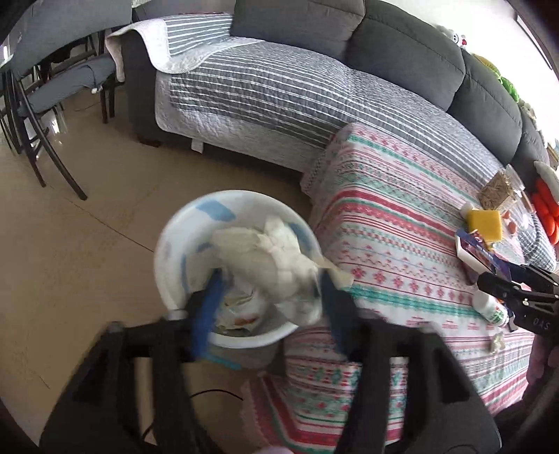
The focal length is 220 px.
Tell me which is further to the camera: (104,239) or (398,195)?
(104,239)

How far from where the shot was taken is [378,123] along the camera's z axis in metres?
0.429

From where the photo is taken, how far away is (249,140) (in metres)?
0.581

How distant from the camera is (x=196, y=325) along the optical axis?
0.236 feet

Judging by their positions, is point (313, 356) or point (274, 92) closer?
point (313, 356)

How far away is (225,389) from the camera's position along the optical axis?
360 mm

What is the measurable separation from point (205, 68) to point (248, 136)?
0.237 m

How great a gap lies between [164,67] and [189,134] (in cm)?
23.9

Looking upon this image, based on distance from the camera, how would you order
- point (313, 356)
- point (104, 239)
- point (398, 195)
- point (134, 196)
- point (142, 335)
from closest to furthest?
point (142, 335) → point (313, 356) → point (398, 195) → point (104, 239) → point (134, 196)

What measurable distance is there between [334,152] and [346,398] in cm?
41.8

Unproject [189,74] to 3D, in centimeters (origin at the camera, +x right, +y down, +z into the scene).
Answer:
(-22.1, -39.9, 45.8)

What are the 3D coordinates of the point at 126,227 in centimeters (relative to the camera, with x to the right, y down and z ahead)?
(-43.3, 2.2, 54.0)

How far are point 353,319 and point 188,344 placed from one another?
0.063 meters

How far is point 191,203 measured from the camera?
0.803 feet

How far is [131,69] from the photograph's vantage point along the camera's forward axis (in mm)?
468

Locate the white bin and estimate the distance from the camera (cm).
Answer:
(175, 251), 24.3 cm

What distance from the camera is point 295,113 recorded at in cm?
47.3

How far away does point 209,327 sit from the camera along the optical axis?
0.082 m
